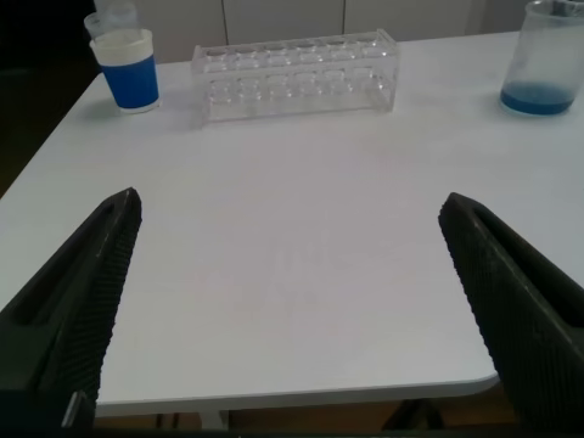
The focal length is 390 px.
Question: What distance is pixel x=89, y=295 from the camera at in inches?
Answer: about 3.1 in

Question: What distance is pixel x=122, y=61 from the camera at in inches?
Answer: about 18.2 in

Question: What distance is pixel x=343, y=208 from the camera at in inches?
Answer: about 14.0 in

